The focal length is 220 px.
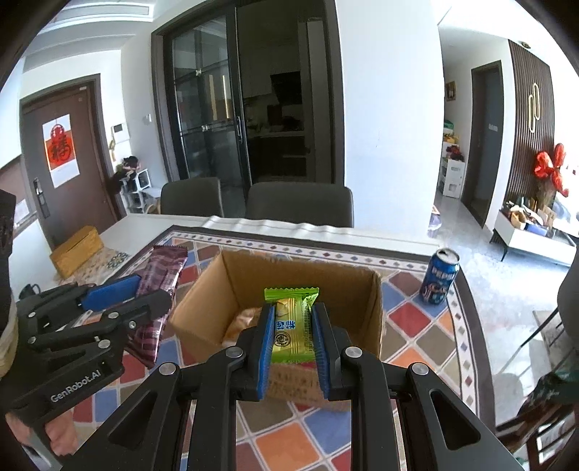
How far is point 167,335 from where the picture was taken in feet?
1.221

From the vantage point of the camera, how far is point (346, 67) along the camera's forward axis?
911mm

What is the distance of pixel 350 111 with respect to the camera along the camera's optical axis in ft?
3.496

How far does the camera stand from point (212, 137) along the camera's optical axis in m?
1.556

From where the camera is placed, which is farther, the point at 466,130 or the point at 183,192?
the point at 466,130

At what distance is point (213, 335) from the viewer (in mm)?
316

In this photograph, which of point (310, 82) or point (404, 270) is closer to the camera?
point (404, 270)

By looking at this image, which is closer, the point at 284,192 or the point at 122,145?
the point at 284,192

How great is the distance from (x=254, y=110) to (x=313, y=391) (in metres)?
3.890

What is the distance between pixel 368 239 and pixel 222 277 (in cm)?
43.3

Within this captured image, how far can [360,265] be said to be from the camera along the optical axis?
1.708ft

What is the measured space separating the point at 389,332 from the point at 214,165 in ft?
5.917

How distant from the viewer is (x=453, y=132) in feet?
8.530

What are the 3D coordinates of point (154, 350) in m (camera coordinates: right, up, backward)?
(-0.097, -0.070, -0.123)

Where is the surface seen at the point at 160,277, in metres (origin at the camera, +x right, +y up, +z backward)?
(-0.102, -0.021, -0.150)

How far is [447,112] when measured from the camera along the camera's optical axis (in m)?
2.705

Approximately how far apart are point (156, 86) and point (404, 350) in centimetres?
228.5

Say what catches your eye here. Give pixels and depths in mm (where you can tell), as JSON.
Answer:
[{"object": "yellow box", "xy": [78, 250]}, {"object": "open cardboard box", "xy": [375, 308]}, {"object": "pale snack", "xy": [242, 321], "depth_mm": 342}, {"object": "blue Pepsi can", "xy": [439, 277], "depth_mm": 348}]
